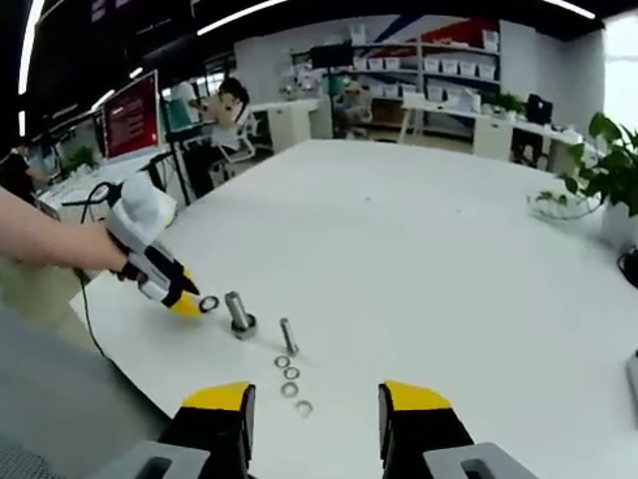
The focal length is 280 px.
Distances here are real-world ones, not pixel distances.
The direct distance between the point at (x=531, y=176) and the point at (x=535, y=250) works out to 558 mm.
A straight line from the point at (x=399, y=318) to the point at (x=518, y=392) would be 191 mm long.
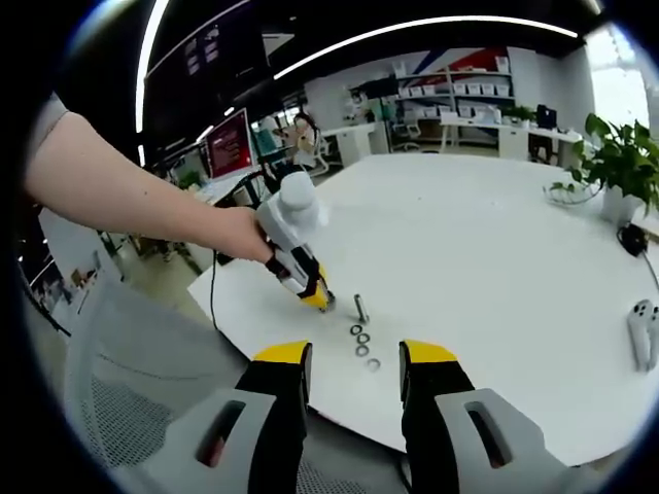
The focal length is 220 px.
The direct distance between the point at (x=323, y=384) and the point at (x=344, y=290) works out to 177 mm.
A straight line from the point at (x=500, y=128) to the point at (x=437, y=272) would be 2767 mm long.
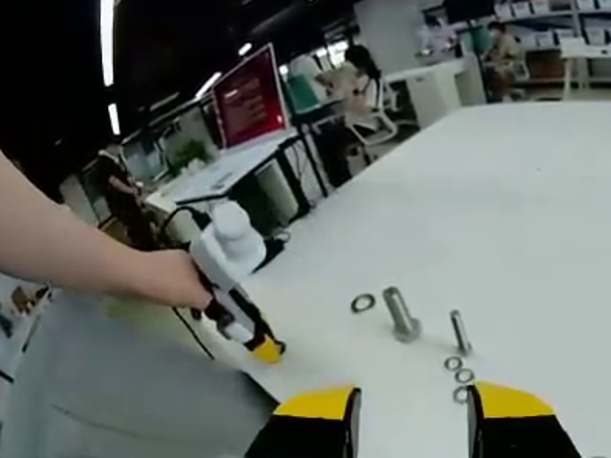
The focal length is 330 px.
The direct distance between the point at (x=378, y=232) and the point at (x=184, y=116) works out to 5530 mm.
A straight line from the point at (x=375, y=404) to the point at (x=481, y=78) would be 4082 mm long.
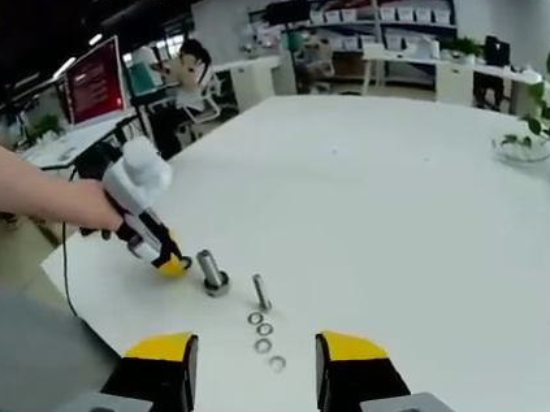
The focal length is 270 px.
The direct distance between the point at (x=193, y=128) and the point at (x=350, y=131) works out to 2422 mm.
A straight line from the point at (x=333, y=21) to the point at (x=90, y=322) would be 5671 mm long.
